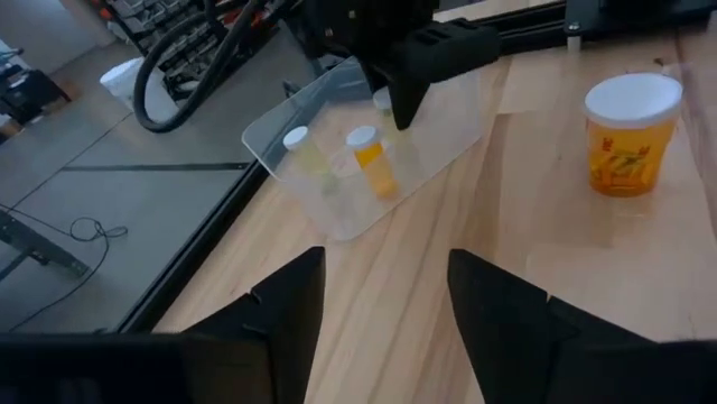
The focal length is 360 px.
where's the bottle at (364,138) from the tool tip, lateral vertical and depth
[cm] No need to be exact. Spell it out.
One centimetre left, one centimetre up, nineteen centimetres forward
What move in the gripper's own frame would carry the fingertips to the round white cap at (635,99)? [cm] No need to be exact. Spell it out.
Fifteen centimetres right, four centimetres up, twelve centimetres forward
